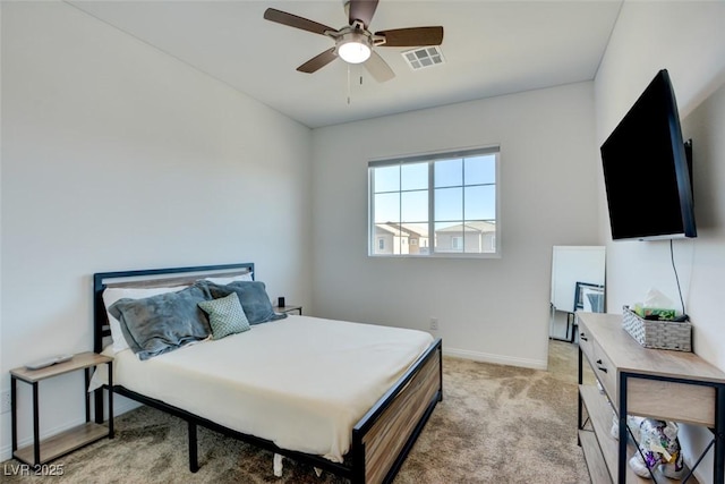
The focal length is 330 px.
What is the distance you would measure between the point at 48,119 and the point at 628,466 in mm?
3870

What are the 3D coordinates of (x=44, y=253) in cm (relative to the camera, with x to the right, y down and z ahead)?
(-208, 7, 218)

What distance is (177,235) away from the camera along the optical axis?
2.99 m

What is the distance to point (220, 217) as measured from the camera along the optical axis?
3.40m

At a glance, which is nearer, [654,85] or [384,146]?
[654,85]

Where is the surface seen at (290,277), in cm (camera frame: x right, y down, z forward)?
(-94, 46, 435)

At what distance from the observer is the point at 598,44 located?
2.71 metres

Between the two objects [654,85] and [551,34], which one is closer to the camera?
[654,85]

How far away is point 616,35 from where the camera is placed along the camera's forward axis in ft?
8.09

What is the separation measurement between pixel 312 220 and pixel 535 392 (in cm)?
330

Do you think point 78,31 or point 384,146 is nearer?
point 78,31

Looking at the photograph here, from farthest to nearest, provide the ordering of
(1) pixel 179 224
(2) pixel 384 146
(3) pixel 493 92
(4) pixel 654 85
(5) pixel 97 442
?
1. (2) pixel 384 146
2. (3) pixel 493 92
3. (1) pixel 179 224
4. (5) pixel 97 442
5. (4) pixel 654 85

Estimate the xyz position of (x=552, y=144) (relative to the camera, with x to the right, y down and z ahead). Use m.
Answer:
(1.94, -1.00, 3.41)

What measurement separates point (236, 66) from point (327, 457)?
10.5 feet

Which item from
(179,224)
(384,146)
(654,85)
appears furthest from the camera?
(384,146)

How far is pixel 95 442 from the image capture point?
7.23ft

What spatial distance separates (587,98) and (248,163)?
356 cm

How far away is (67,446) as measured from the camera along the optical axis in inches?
82.7

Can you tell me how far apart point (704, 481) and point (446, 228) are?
2869 mm

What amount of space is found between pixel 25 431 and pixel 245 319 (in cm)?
145

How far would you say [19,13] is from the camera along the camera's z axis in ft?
6.81

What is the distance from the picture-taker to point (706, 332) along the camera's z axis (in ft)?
4.39

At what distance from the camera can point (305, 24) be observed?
1953 millimetres
